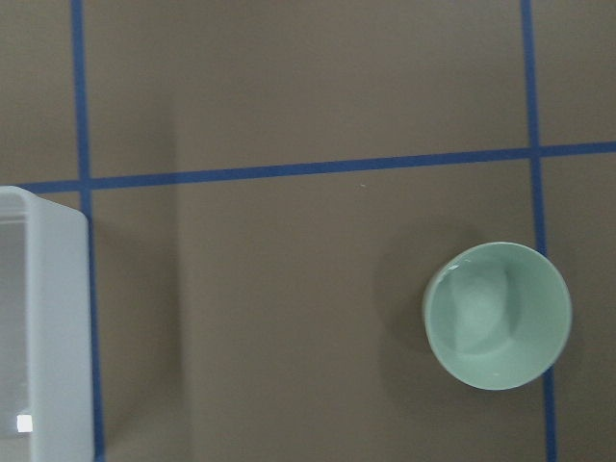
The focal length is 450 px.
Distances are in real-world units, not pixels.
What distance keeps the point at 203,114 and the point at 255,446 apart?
0.292 meters

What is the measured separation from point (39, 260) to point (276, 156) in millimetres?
198

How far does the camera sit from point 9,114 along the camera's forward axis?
38.0 cm

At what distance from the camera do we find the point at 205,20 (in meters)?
0.389

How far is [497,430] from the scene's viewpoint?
400 millimetres

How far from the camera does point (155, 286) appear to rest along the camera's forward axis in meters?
0.385

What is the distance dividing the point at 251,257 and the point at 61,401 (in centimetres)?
17.8

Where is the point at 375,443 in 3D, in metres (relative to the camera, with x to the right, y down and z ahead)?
(0.059, 0.185, 0.395)

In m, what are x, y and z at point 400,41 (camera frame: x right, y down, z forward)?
(0.082, -0.171, 0.398)

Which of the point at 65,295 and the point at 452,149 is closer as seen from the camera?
the point at 65,295

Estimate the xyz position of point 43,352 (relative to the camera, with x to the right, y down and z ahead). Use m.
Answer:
(-0.177, 0.080, 0.298)

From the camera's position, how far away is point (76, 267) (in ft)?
1.169

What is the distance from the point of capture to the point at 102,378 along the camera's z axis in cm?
38.2

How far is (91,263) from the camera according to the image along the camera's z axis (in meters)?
0.382

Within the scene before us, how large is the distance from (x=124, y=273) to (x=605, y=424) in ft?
1.482

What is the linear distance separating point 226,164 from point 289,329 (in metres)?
0.154

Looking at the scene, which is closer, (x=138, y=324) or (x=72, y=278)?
(x=72, y=278)

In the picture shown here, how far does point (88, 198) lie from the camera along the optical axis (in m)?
0.383

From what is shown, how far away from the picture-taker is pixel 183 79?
0.388m

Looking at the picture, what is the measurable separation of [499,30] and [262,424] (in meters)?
0.409

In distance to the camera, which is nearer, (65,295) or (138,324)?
(65,295)
